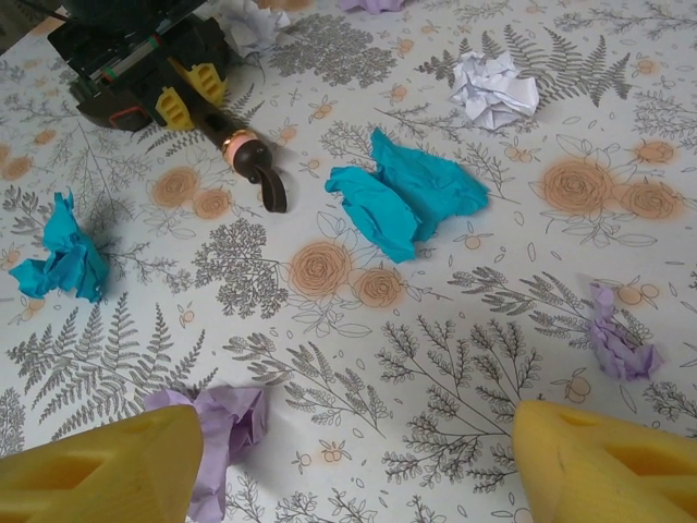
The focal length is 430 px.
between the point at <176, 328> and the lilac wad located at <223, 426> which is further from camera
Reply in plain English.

The point at <176, 328>, by depth.

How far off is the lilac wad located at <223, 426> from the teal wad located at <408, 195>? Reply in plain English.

Straight line: 172 mm.

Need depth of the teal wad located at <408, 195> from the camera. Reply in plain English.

Maybe 274 mm.

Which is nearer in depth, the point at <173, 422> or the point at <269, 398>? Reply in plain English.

Going with the point at <173, 422>.

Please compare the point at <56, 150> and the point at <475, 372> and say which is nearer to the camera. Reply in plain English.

The point at <475, 372>, I think.

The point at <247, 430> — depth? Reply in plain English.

Approximately 218 mm.

